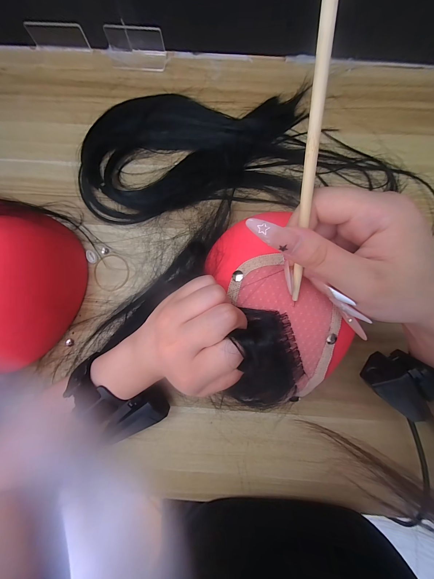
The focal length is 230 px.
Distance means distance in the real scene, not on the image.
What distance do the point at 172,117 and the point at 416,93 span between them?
34.8 centimetres

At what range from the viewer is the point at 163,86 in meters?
0.34

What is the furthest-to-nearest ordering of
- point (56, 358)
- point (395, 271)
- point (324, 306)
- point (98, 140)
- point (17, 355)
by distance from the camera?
1. point (98, 140)
2. point (56, 358)
3. point (17, 355)
4. point (324, 306)
5. point (395, 271)

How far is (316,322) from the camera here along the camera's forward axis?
167 millimetres

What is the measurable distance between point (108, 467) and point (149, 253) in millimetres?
249

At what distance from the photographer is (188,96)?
333 mm

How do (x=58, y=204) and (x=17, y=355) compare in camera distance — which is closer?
(x=17, y=355)

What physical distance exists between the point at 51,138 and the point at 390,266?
43.2cm

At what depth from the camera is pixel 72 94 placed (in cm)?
33.8

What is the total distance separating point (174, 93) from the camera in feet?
1.10

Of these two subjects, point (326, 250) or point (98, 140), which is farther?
point (98, 140)

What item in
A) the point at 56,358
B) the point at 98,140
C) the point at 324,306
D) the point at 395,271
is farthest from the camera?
the point at 98,140

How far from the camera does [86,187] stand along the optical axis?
1.008 ft

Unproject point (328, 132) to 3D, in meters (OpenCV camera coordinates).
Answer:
(0.157, -0.221, 0.321)

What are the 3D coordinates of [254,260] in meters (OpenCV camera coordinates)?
(0.029, -0.022, 0.176)

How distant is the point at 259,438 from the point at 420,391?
0.17 m

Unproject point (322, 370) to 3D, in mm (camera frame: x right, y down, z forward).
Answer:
(82, 62, 176)

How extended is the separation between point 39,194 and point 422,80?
0.56 meters

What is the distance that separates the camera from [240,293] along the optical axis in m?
0.18

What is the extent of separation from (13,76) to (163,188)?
30.8 cm

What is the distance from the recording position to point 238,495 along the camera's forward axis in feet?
0.85

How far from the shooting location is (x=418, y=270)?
12.1 cm

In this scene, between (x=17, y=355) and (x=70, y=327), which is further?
(x=70, y=327)
